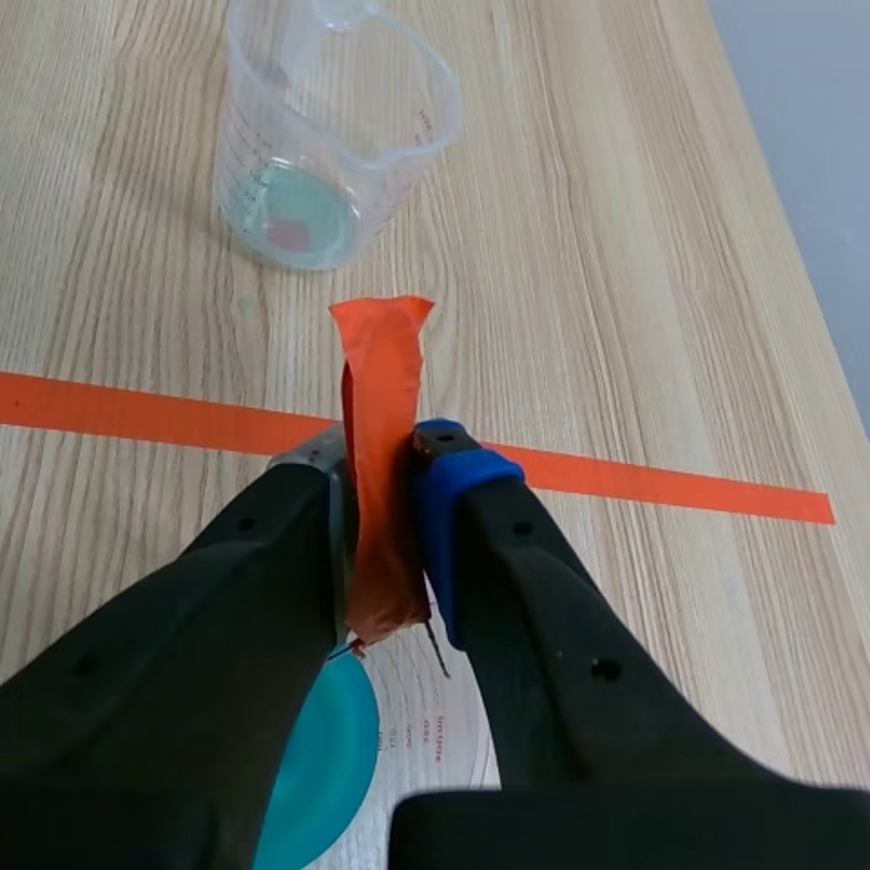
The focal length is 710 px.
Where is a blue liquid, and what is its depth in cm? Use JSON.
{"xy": [298, 218], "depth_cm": 28.5}
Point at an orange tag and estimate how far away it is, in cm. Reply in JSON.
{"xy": [381, 608], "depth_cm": 12.1}
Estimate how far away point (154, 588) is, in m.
0.076
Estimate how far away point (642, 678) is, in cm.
6.7
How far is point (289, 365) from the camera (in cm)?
30.0
